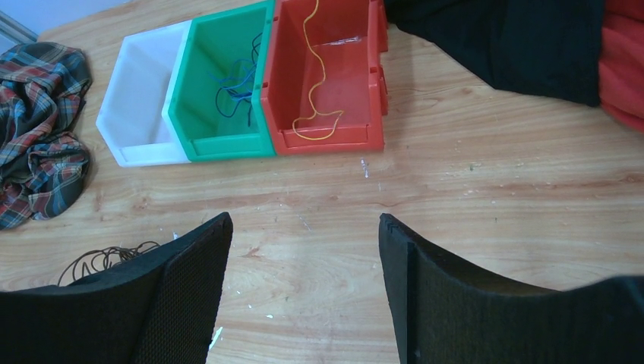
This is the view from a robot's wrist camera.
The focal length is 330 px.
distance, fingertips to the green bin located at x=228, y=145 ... 26 cm.
